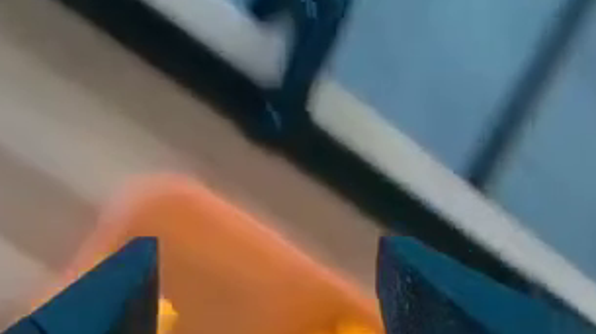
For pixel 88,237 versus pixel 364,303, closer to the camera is pixel 88,237.
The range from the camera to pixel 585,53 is one hundred twenty-nine centimetres.
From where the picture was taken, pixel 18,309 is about twenty-six centimetres away.
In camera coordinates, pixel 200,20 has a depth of twenty-seven centimetres.
